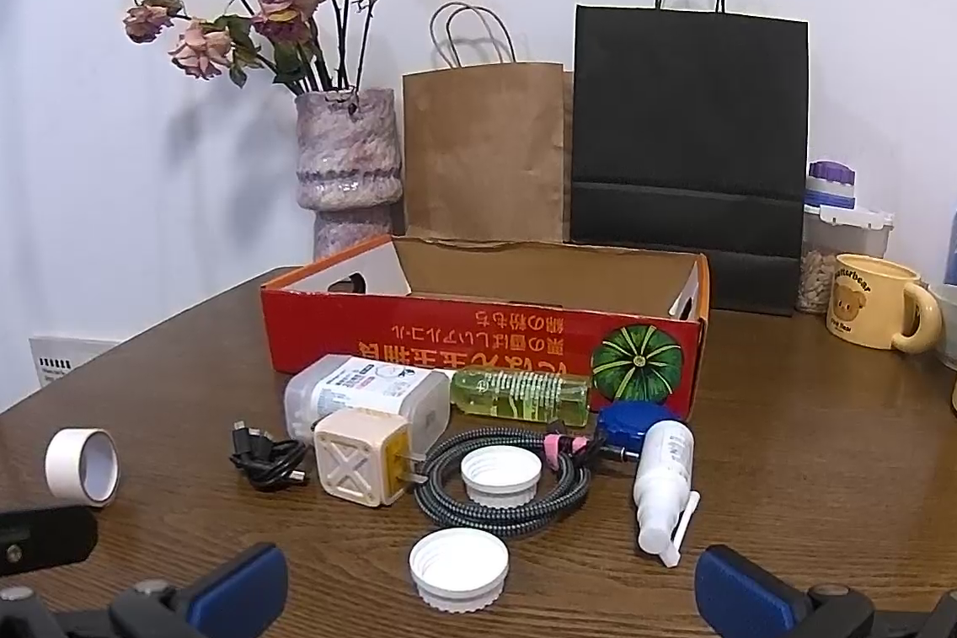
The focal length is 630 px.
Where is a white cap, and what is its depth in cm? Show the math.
Position in the image: (457, 566)
Edges: (410, 570), (507, 570)
Apparent span = 507 - 410 = 97 px
Actual span ≈ 4.0 cm
Distance = focal length * actual span / apparent span = 630 * 4.0 / 97 = 26.0 cm
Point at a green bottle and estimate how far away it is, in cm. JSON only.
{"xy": [484, 391], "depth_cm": 39.9}
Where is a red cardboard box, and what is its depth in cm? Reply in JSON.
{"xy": [620, 319], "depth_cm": 38.3}
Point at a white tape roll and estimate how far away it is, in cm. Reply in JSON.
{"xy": [82, 456], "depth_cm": 29.3}
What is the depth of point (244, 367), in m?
0.506
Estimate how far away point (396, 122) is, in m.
0.753
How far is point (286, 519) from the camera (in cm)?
30.8
